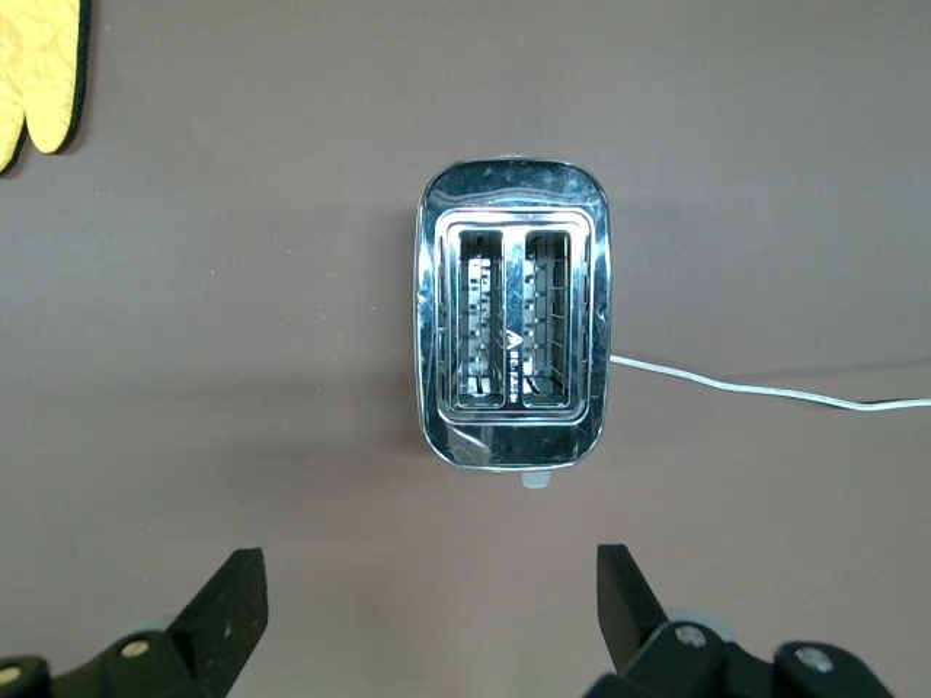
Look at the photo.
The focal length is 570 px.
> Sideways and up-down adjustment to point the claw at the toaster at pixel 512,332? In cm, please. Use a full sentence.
In the plane at right angles to the fingers, the tool must move to align with the toaster at pixel 512,332 by 4.8 centimetres right and 4.2 centimetres up.
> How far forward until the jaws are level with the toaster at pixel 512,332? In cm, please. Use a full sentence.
Depth-wise, along the approach, the toaster at pixel 512,332 lies in front of the fingers by 28.2 centimetres.
